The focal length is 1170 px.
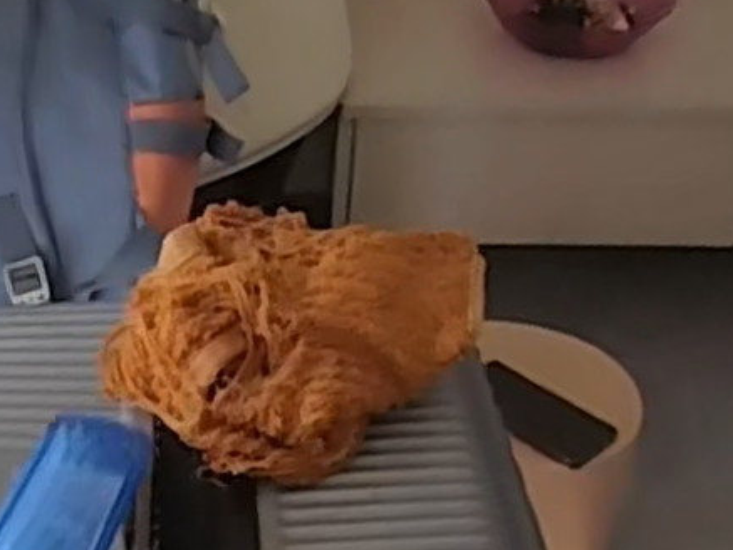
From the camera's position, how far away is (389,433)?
46.9cm

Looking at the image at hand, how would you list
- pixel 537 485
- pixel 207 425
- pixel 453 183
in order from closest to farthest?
pixel 207 425, pixel 537 485, pixel 453 183

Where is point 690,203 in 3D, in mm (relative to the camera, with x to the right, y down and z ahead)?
(373, -79, 1441)

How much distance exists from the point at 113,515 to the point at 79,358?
134 millimetres

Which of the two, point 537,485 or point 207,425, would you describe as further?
point 537,485

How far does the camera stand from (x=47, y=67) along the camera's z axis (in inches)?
36.12

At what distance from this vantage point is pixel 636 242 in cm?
147.2

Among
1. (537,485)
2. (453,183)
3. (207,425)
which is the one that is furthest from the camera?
(453,183)

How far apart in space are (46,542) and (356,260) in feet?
0.54

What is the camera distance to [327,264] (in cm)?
45.5

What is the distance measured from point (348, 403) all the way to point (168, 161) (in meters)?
0.53

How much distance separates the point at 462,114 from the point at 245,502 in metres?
0.99

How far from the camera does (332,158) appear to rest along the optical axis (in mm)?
1394

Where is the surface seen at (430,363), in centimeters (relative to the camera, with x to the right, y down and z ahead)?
(2.4, 3.4, 45.5)

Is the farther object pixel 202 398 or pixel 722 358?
pixel 722 358

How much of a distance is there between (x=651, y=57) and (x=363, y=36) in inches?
13.86

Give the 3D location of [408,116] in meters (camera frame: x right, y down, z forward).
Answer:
(0.044, -0.175, 1.352)

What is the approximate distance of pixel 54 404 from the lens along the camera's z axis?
468mm

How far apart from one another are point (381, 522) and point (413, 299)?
88mm

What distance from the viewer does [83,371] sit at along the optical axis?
1.589 ft

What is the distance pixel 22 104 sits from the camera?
35.48 inches

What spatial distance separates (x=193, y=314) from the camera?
439 mm
